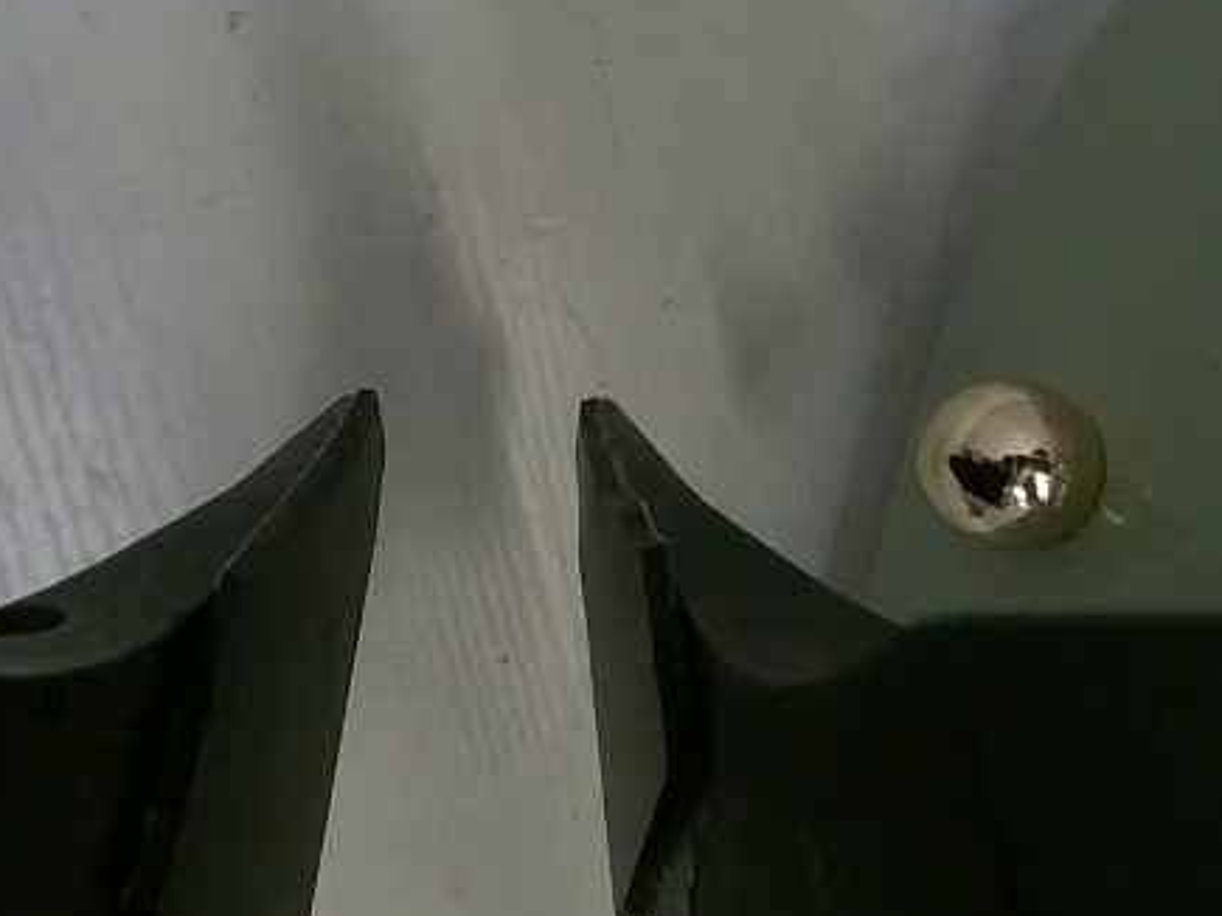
**Estimate the camera's range to the shiny metal stud.
a: 141 mm
b: 250 mm
c: 443 mm**
a

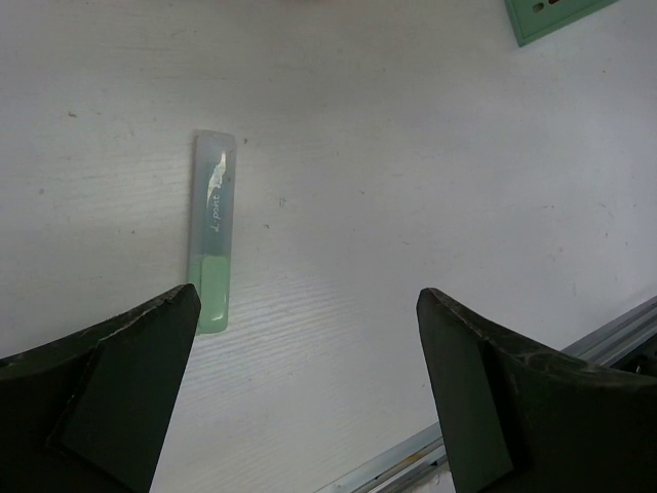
**Estimate the camera's range to the green highlighter at (213, 195).
a: 231 mm
b: 390 mm
c: 1110 mm
d: 658 mm**
a

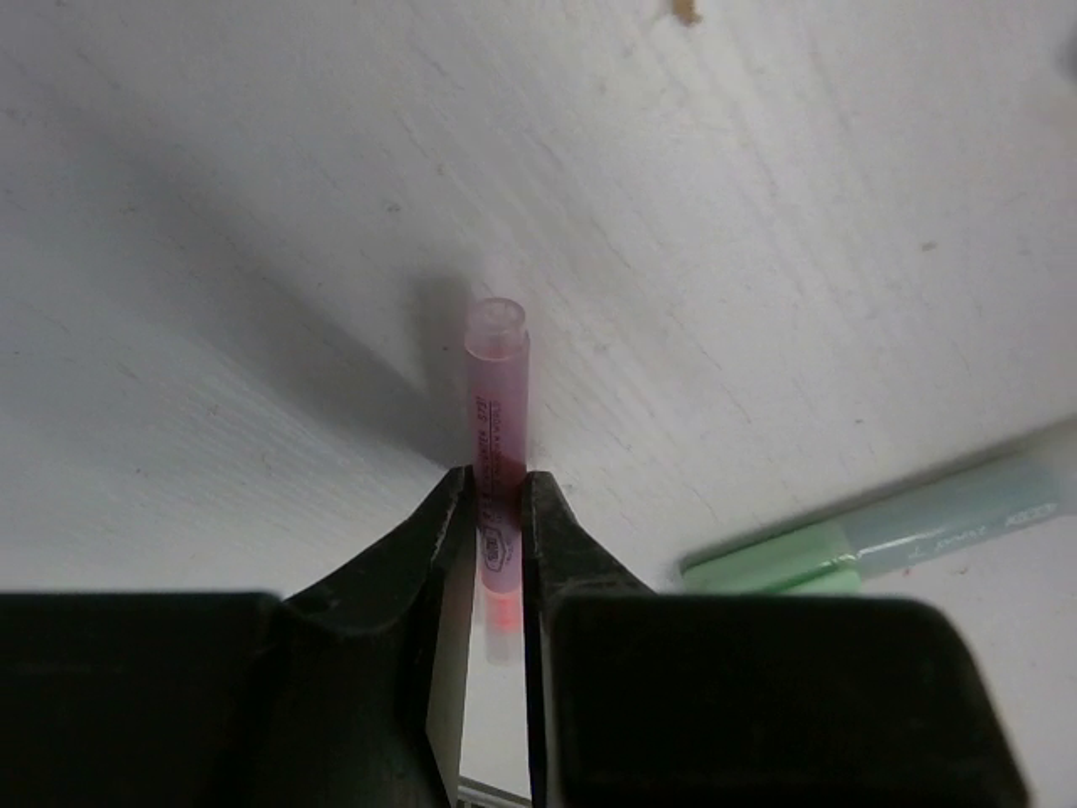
**Estimate the camera's range to the pink highlighter.
a: 82 mm
b: 306 mm
c: 127 mm
d: 197 mm**
c

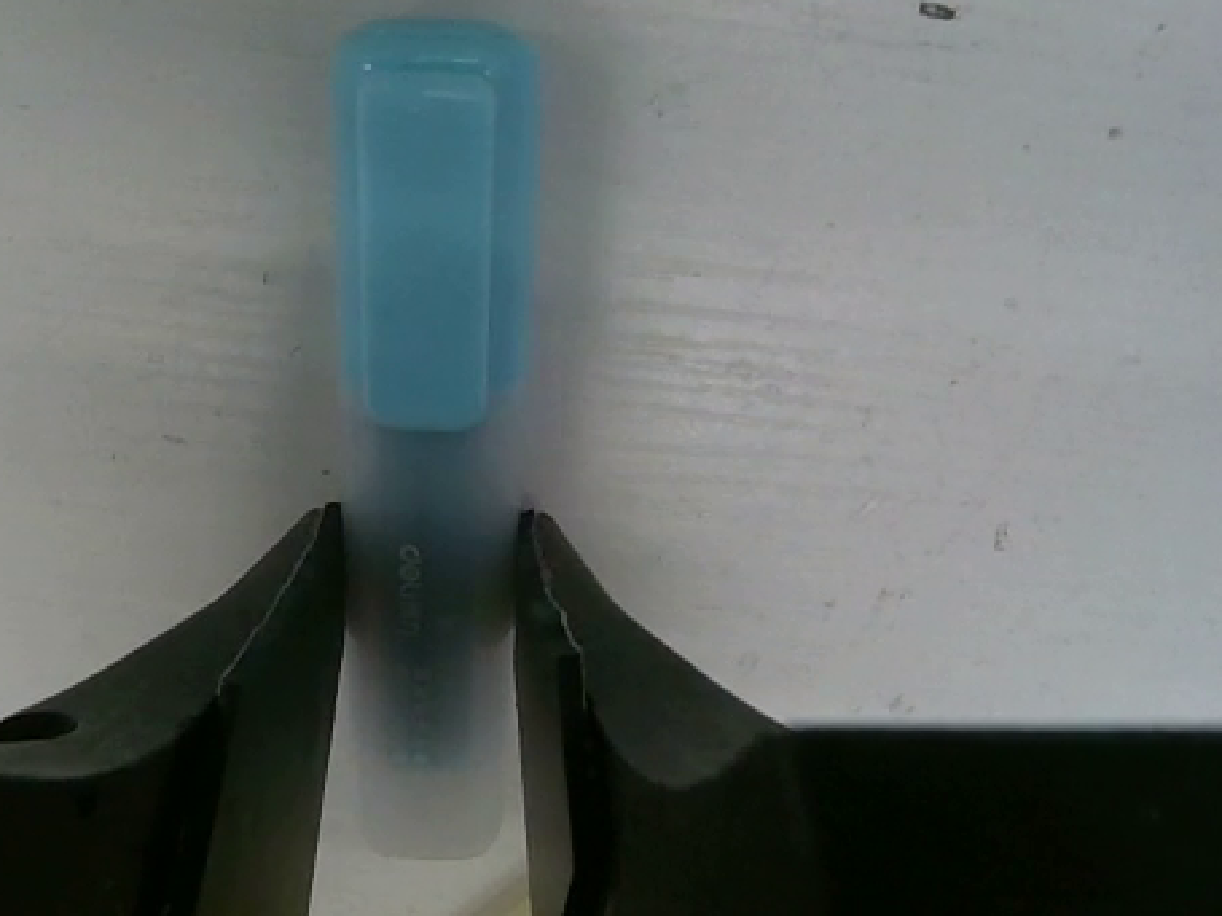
**Estimate the camera's range to the blue highlighter.
a: 180 mm
b: 112 mm**
b

